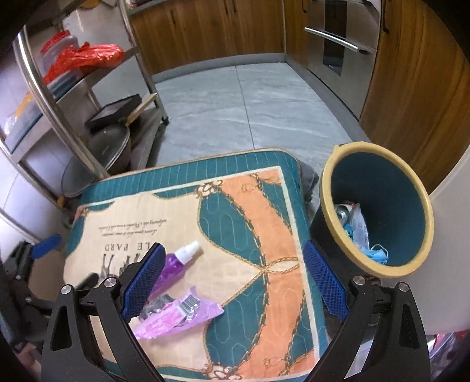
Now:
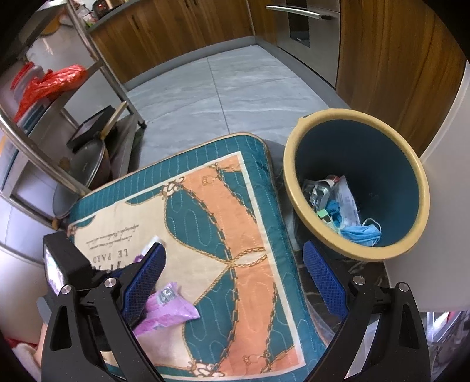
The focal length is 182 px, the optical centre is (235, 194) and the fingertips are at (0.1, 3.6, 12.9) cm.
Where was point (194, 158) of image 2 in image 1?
[234, 164]
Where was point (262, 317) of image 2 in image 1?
[288, 321]
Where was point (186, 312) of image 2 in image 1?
[209, 315]
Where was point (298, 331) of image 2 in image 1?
[318, 337]
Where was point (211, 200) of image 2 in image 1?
[250, 207]
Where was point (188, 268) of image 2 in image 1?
[219, 270]
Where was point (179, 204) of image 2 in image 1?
[215, 206]
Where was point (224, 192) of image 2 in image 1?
[262, 202]
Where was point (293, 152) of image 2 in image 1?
[330, 176]
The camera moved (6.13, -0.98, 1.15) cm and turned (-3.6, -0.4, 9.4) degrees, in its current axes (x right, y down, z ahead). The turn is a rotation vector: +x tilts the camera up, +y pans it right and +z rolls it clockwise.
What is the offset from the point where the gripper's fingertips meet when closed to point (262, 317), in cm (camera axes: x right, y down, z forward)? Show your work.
In image 1: (288, 321)
Lens distortion: too large to triangulate
Estimated depth ≈ 17.9 cm
Right of the camera ≈ 3.2 cm
Down from the camera ≈ 14.7 cm
Offset = (right, down, depth) - fingertips = (3.2, 14.7, 17.9) - (0.1, 3.6, 12.9) = (3.1, 11.1, 5.0) cm
Would closing now pinch that exact spot? no
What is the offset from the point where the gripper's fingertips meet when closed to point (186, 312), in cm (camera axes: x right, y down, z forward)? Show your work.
In image 1: (209, 315)
Lens distortion: too large to triangulate
Estimated depth ≈ 18.8 cm
Right of the camera ≈ -6.2 cm
Down from the camera ≈ 15.0 cm
Offset = (right, down, depth) - fingertips = (-6.2, 15.0, 18.8) - (0.1, 3.6, 12.9) = (-6.3, 11.4, 5.9) cm
Would closing now pinch that exact spot? no
